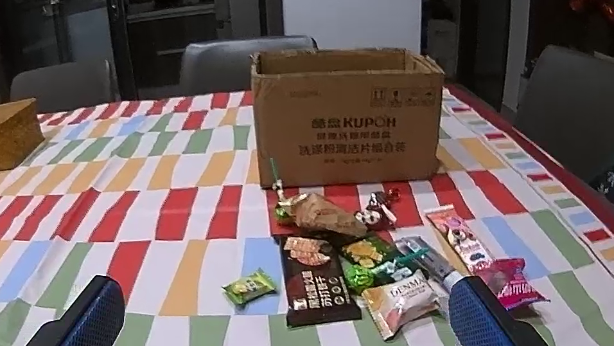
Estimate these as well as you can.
Which way must the camera pan, right or left, for the pink packet located at <516, 284> to arrive at the middle of the frame?

right

If the pink packet located at <516, 284>'s image x-coordinate (increasing rightward) were mistakenly reported using the small green packet located at <250, 287>'s, would the value be too small or too large?

too small

Which way, right or left in the image, would the small green packet located at <250, 287> be shoved if the white DENMA packet located at <404, 302> were pushed straight into it?

left

